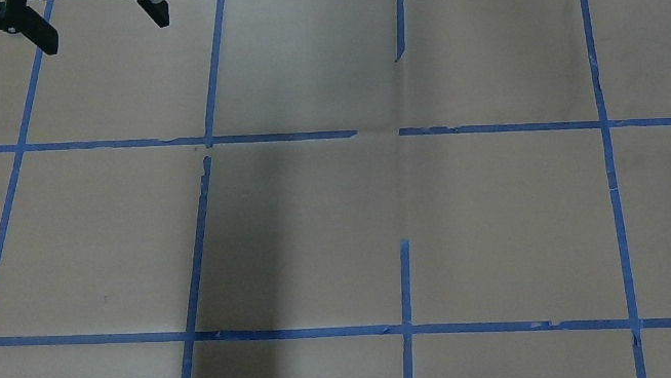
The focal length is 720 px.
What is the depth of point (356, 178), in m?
0.861
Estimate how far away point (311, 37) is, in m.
0.947
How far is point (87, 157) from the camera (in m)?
0.893
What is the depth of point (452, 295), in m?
0.796
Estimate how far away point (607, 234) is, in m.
0.817
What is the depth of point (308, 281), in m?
0.811
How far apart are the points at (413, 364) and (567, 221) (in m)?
0.239
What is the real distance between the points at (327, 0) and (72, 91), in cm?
35.6
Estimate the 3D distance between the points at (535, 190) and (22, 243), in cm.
61.2
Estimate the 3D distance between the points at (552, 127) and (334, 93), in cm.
27.3
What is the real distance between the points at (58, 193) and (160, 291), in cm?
18.5
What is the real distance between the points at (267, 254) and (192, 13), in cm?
36.1
